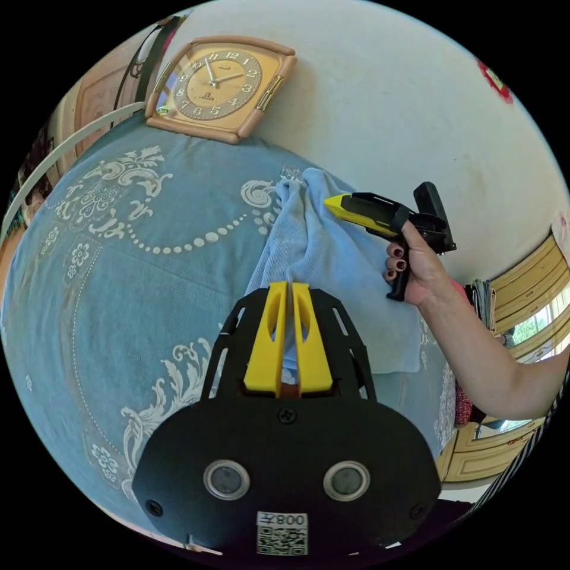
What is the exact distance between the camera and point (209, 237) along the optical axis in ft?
0.77

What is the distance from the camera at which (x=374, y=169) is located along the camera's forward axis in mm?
516

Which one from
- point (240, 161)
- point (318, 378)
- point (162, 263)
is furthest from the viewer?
point (240, 161)

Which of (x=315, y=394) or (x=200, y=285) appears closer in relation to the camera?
(x=315, y=394)

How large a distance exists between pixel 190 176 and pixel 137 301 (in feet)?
0.88

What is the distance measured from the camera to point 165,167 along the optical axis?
238mm

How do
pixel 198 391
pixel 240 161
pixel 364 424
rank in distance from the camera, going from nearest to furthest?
pixel 364 424, pixel 198 391, pixel 240 161

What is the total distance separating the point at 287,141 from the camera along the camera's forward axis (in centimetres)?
46.9

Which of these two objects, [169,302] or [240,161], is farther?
[240,161]

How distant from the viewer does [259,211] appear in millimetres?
302

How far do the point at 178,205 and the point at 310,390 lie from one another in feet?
1.04

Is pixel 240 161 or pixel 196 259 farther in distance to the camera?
pixel 240 161

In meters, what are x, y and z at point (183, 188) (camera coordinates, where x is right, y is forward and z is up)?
(-0.193, 0.243, 0.190)

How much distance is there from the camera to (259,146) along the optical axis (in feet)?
1.34

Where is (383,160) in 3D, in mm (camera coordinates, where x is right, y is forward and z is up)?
(384, 472, 511)

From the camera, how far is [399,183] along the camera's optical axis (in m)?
0.54

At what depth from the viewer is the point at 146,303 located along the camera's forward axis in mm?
161

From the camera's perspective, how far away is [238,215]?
27.5 cm

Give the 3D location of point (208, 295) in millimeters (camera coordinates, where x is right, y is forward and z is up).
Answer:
(-102, 202, -7)

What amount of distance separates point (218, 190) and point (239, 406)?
348 millimetres

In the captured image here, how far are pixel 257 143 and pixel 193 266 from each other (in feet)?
1.62

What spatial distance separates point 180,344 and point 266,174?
1.358 feet

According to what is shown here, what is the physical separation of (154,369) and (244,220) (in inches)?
10.37
